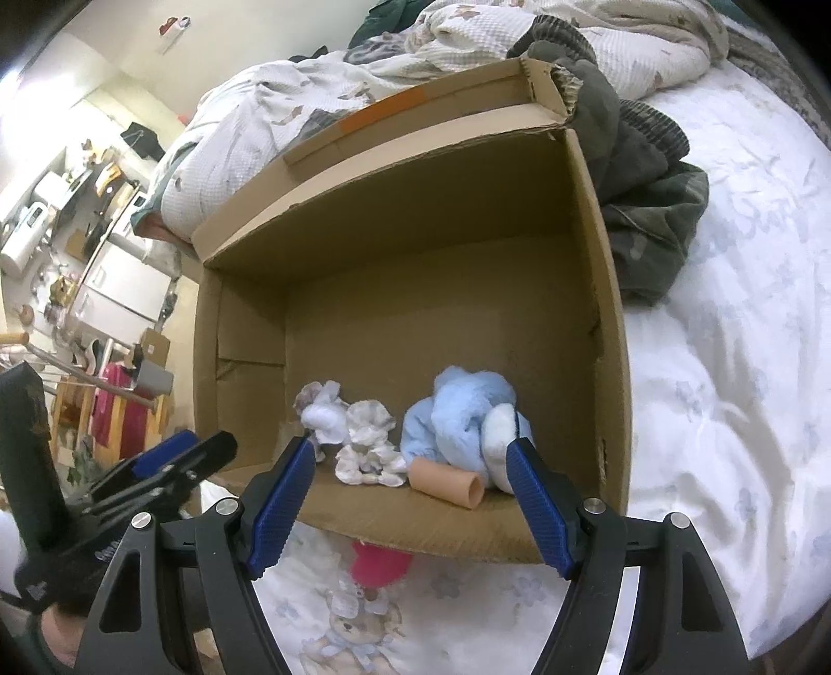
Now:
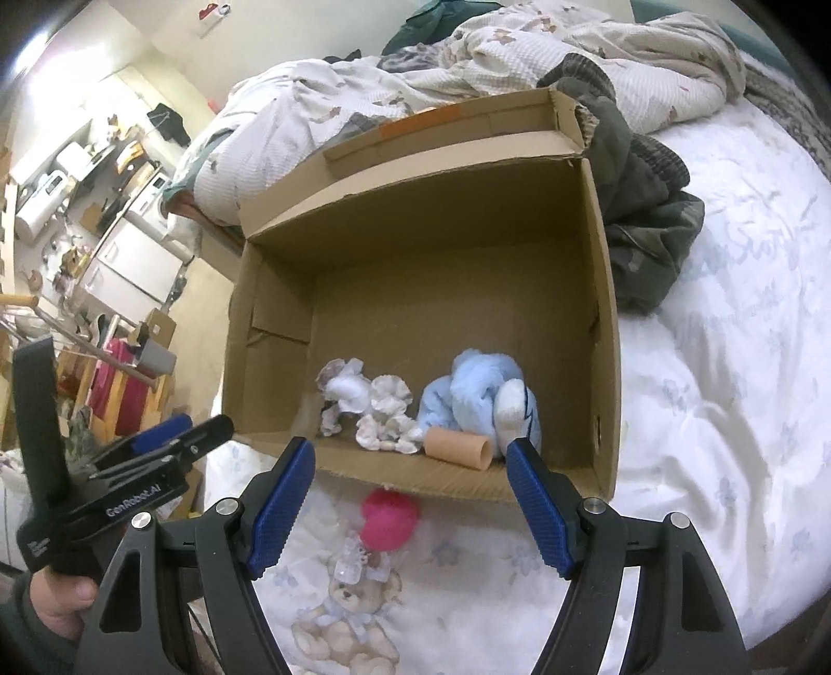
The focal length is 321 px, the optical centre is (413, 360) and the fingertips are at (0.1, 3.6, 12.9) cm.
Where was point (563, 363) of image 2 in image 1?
[562, 373]
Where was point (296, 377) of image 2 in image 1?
[274, 404]
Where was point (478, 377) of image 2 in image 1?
[461, 405]
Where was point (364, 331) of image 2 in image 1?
[341, 348]
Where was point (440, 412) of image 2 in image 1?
[424, 440]
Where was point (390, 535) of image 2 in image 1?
[383, 573]
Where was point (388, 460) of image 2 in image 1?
[371, 498]
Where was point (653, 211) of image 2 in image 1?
[652, 186]
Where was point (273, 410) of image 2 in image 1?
[251, 442]
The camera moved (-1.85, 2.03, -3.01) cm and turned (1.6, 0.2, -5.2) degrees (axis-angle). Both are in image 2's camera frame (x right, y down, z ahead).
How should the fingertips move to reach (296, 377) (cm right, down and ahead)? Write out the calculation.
Match in image 1: (274, 404)
Lens distortion: too large to triangulate
Estimated depth ≈ 32.2 cm
Right of the camera ≈ -12.3 cm
Down from the camera ≈ 1.9 cm
From the fingertips = (right, down, depth) - fingertips = (-12.3, 1.9, 32.2) - (0.1, 3.6, 12.9) = (-12.4, -1.7, 19.3) cm
Between the fingers? no
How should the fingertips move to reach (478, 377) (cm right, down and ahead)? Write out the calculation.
Match in image 1: (461, 405)
Lens distortion: small
Corrected for the turn = (461, 405) rotated by (-1.6, -0.2, 5.2) degrees = (455, 418)
Disparity in y = 418 - 377 = 41 px
Pixels from centre = 418 - 360 = 58 px
Depth = (focal length * move down - pixels from centre * move ahead) / disparity = (321 * 2.03 - 58 * (-3.01)) / 41 = (651.63 - (-174.58)) / 41 = 826.21 / 41 = 20.2 cm
Right of the camera = (x - centre x) * depth / focal length = (478 - 413) * 20.2 / 321 = 4.1 cm
Down from the camera = (y - centre y) * depth / focal length = (377 - 360) * 20.2 / 321 = 1.1 cm
From the fingertips = (right, down, depth) - fingertips = (4.1, 1.1, 20.2) - (0.1, 3.6, 12.9) = (4.0, -2.5, 7.3) cm
Between the fingers? no
